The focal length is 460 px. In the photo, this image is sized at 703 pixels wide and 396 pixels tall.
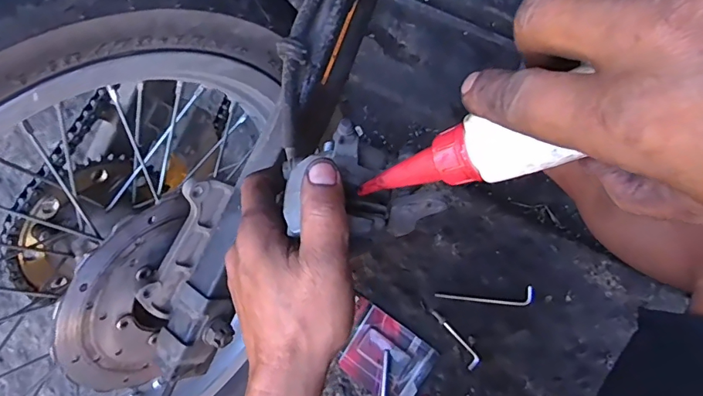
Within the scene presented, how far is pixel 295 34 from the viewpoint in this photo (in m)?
0.386

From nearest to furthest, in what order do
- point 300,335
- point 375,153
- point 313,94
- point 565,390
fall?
point 300,335 < point 375,153 < point 313,94 < point 565,390

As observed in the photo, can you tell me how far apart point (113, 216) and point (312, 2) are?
0.297 meters

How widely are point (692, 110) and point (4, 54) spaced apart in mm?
318

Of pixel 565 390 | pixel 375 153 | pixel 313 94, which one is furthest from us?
pixel 565 390

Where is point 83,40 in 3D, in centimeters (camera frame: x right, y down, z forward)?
(-16.8, -9.9, 29.1)

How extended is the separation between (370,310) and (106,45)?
530 millimetres

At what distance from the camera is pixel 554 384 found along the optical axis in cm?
68.0

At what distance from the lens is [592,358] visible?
685 mm

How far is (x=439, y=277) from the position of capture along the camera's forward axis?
28.58 inches

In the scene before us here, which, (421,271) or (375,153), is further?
(421,271)

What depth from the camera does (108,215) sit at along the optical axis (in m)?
0.478

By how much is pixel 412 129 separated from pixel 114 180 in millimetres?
511

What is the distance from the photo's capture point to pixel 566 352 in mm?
691

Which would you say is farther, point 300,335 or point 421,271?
point 421,271

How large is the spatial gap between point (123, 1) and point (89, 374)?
315 millimetres

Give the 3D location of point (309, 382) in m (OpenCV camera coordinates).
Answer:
(-0.023, 0.100, 0.250)

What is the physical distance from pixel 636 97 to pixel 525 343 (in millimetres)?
658

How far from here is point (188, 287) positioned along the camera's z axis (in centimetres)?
41.3

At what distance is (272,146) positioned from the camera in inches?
15.69

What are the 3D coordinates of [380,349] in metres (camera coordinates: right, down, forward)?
(0.044, 0.228, 0.700)

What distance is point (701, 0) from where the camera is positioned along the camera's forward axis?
0.355 feet

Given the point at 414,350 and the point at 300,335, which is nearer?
the point at 300,335
